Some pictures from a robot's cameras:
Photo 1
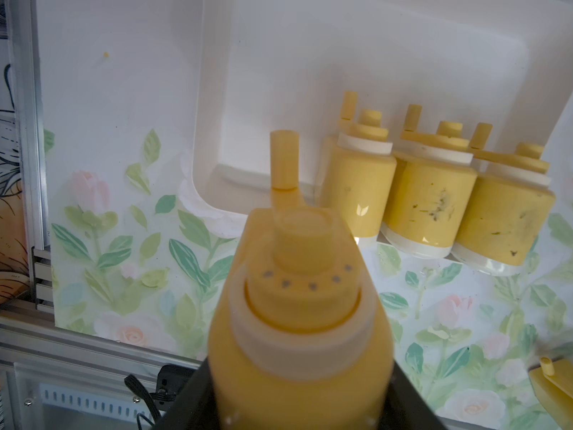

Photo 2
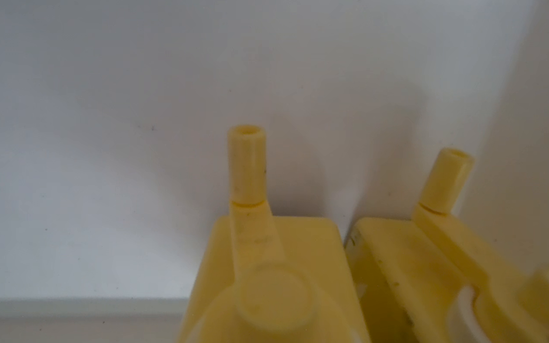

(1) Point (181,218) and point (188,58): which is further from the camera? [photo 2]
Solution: point (181,218)
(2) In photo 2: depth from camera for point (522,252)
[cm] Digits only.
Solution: 10.0
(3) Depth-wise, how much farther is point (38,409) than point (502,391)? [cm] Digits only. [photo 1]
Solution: 6.7
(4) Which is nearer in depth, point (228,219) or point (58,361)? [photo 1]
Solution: point (228,219)
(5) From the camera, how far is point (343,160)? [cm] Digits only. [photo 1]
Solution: 14.8
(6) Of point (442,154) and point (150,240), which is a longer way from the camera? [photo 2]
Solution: point (150,240)
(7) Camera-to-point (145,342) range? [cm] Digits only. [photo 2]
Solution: 14.8
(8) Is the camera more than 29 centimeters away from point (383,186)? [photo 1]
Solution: No
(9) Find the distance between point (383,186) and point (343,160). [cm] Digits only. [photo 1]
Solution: 3.0
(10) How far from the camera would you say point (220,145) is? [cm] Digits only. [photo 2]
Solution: 11.3
